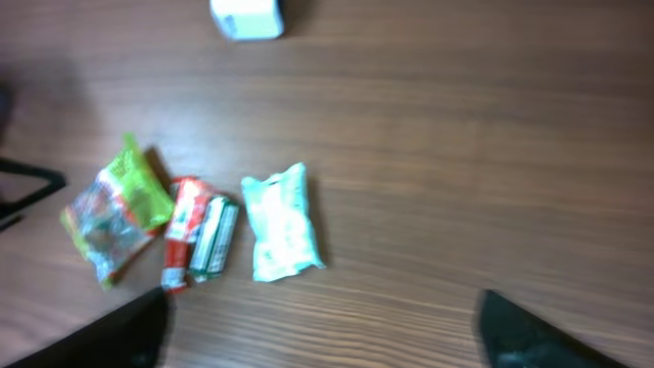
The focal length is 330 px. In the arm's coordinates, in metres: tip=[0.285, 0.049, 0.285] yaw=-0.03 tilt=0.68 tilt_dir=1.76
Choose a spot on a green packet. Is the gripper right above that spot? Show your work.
Green packet: pixel (114, 216)
Spot straight below the gripper: (371, 273)
Error right in the image ~ -0.341 m
Error up in the image ~ 0.071 m
Image right, in the arm's axes = (cos(yaw), sin(yaw)) = (cos(-0.03), sin(-0.03)) = (1.000, -0.030)
Image up, in the arm's axes = (-sin(yaw), cos(yaw)) = (0.030, 1.000)
Move = error right * image right + error up * image up = -0.341 * (1.000, -0.030) + 0.071 * (0.030, 1.000) = (-0.339, 0.081) m
New position = tip + move = (0.285, 0.049) + (-0.339, 0.081) = (-0.054, 0.130) m
Length of the move = sqrt((-0.339)**2 + 0.081**2) = 0.349 m
Lined up (within 0.02 m)? 0.349 >= 0.02, so no
